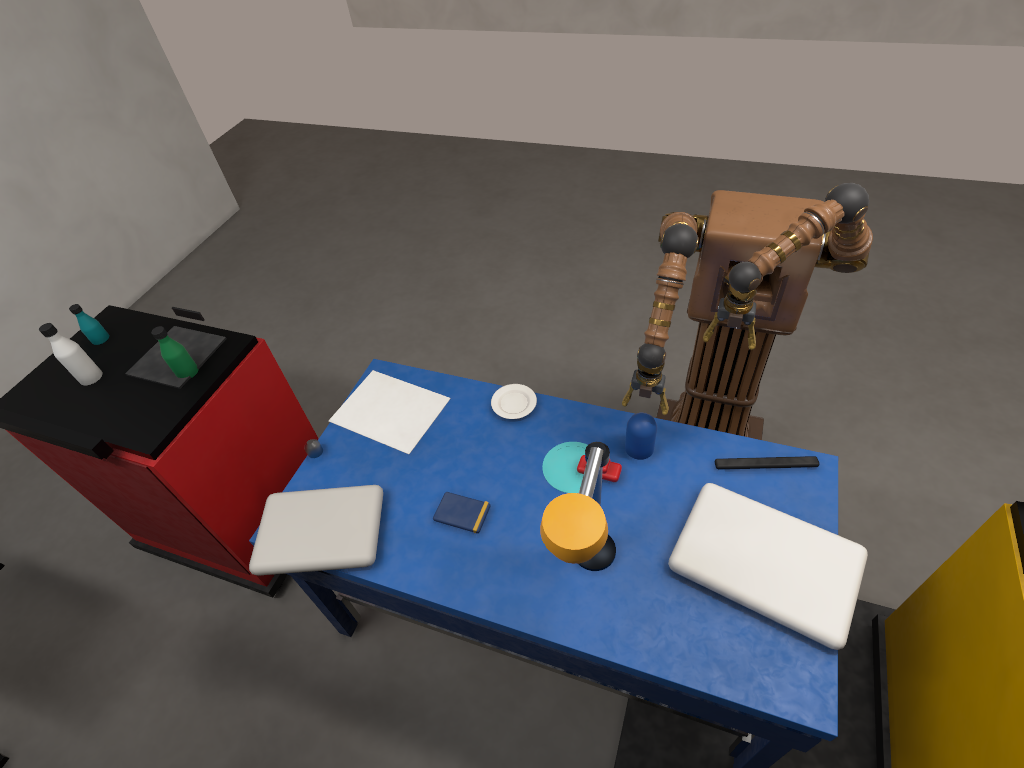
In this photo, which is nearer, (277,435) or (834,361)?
(277,435)

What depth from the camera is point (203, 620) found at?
7.973 feet

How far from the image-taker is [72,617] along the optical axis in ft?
8.16

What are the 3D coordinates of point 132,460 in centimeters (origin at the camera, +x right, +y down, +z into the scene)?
(-113.5, 22.9, 178.2)

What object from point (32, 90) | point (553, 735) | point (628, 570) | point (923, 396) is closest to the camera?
point (628, 570)

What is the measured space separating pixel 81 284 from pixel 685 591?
380.6 centimetres

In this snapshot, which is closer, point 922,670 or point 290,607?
point 922,670

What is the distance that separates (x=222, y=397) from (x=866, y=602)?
2.43 meters

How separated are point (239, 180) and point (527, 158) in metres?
2.38

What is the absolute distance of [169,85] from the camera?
384.8 cm

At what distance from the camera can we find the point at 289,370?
11.031 ft

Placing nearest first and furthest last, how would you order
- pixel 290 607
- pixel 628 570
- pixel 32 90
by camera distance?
pixel 628 570, pixel 290 607, pixel 32 90

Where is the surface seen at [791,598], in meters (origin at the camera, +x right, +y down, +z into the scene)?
(0.691, 0.530, 1.474)

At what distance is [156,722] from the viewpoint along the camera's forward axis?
7.174 ft

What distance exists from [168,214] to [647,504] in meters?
3.85

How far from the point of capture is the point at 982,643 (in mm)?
1465

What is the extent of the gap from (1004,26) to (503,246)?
200.81 inches

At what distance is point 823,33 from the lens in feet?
18.82

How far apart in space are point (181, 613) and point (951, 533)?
10.348ft

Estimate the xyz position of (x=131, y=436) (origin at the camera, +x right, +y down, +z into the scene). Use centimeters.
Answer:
(-115.3, 15.9, 180.5)

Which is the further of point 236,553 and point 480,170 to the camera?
point 480,170

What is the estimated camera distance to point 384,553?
170.5cm

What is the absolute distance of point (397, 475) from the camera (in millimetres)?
1880
